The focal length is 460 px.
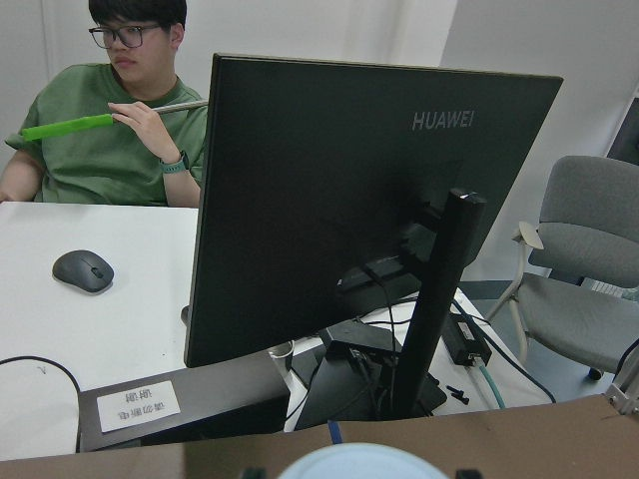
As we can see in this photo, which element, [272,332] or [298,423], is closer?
[272,332]

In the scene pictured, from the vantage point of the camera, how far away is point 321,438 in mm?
465

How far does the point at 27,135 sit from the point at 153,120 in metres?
0.279

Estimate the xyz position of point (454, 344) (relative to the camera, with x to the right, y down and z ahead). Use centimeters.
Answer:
(21.7, 17.3, 74.6)

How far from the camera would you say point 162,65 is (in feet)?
3.602

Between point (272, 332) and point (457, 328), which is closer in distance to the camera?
point (272, 332)

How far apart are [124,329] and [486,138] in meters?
0.579

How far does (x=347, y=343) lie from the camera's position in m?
0.658

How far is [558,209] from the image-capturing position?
1.662m

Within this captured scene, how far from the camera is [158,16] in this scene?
1027 mm

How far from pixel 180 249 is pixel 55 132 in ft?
1.346

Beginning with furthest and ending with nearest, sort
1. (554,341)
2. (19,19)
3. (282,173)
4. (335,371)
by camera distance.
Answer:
(19,19) > (554,341) > (335,371) > (282,173)

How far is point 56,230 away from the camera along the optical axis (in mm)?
891

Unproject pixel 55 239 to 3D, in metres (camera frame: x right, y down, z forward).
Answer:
(-0.498, 0.004, 0.865)

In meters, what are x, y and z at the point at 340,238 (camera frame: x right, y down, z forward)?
(0.022, 0.000, 0.494)

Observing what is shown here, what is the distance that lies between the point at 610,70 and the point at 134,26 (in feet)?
5.693

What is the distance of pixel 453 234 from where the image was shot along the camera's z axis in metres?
0.490

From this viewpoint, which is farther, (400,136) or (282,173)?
(400,136)

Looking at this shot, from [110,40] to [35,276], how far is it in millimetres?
554

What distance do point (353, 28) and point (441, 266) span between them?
1887 mm

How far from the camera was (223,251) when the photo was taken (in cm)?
41.3

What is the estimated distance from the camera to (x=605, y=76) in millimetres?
1798

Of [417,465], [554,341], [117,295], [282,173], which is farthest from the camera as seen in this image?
[554,341]
